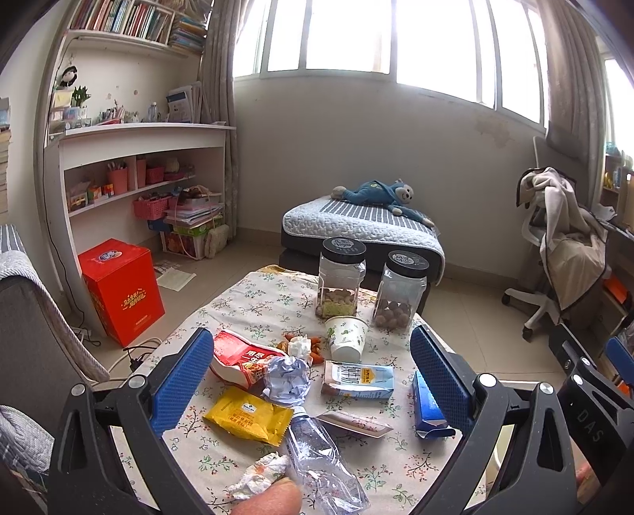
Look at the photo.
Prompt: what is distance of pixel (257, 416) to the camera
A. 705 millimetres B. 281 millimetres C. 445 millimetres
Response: B.

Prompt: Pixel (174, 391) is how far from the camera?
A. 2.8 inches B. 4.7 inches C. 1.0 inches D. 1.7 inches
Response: A.

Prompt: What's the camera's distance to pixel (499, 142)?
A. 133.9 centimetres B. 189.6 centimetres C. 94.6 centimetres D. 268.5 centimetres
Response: C.

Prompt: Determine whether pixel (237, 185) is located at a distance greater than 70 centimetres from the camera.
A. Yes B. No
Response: A.

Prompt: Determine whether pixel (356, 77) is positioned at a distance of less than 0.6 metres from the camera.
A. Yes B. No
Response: B.

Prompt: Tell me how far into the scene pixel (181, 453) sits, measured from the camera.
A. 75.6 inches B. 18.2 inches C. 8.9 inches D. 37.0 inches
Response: C.

